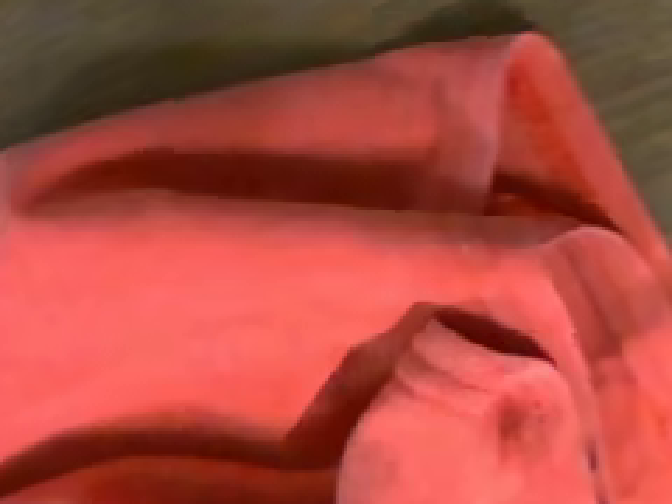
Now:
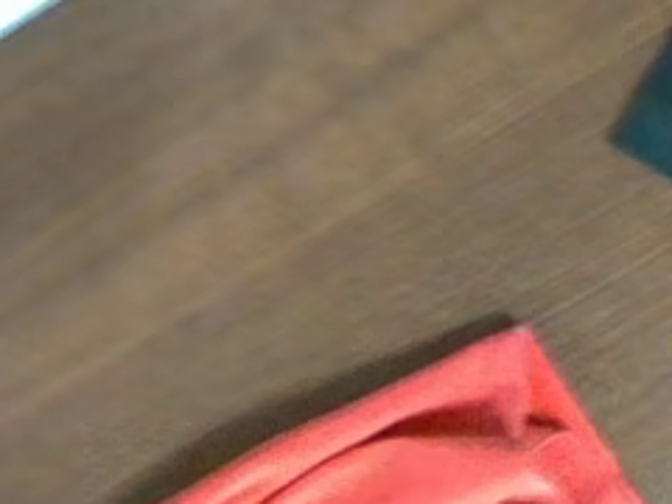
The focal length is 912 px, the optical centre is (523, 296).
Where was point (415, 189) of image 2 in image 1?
out of view
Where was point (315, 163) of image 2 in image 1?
out of view
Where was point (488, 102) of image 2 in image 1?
out of view
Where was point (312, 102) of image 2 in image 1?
out of view
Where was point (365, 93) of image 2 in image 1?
out of view
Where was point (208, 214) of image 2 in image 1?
out of view
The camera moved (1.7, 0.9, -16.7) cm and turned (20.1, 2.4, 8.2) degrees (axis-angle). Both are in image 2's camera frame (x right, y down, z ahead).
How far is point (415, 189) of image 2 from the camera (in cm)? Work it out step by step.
In image 1: out of view, so can't triangulate
Depth ≈ 37.2 cm
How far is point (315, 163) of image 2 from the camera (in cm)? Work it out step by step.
In image 1: out of view, so can't triangulate
Depth ≈ 37.7 cm
